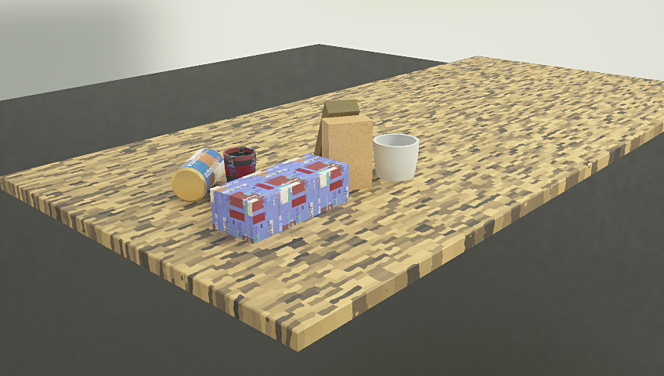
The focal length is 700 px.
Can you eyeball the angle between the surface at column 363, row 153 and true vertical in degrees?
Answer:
0 degrees
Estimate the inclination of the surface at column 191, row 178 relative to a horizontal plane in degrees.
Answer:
90 degrees
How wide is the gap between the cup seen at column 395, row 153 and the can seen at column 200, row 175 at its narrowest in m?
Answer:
0.289 meters
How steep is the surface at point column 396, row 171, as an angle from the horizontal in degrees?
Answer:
81 degrees
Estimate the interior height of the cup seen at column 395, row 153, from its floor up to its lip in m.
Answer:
0.068 meters
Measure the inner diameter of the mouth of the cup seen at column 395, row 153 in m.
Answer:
0.079 meters
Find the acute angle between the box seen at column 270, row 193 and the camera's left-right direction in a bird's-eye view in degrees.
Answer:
50 degrees
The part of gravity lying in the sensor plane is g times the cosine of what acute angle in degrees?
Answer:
21 degrees
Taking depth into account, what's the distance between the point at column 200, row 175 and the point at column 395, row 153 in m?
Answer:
0.367 meters
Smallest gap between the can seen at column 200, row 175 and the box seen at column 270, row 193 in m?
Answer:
0.091 meters
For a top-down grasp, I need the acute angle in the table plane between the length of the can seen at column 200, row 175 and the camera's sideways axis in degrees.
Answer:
82 degrees
